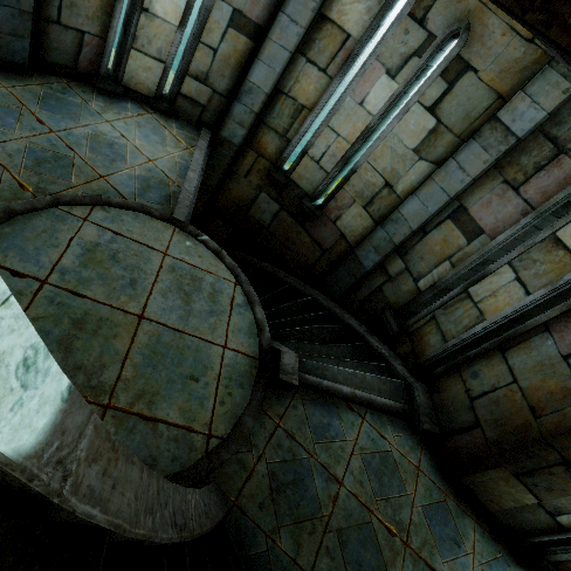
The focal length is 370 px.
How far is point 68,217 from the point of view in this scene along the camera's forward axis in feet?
13.9

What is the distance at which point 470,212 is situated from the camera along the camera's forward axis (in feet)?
18.1

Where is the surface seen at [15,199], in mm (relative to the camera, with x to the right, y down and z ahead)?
(-3028, -969, 4000)

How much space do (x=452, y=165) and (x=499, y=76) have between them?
1227 millimetres

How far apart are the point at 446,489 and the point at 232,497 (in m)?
3.05

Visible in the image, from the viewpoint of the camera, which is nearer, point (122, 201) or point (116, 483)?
point (116, 483)

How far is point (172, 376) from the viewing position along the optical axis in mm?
3889

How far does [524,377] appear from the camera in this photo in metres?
4.61

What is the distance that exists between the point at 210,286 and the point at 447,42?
483 centimetres

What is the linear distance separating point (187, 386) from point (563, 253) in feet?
15.1

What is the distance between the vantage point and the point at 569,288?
14.8ft

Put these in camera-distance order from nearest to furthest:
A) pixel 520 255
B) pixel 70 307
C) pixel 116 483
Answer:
pixel 116 483, pixel 70 307, pixel 520 255

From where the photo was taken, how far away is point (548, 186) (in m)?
4.79

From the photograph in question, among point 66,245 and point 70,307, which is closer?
point 70,307

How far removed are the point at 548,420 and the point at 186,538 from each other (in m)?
3.98

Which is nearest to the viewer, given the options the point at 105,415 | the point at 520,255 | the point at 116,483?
the point at 116,483

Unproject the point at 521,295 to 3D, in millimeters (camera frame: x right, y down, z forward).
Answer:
(2965, 108, 4902)

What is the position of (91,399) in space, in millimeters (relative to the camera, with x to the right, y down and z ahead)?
(-1748, 1016, 3347)

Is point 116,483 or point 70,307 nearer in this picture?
point 116,483

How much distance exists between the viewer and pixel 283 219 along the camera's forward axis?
7.72m

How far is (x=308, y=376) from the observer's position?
4.80 meters

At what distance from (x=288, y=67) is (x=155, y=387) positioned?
526 cm

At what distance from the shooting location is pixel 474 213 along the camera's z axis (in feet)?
18.0
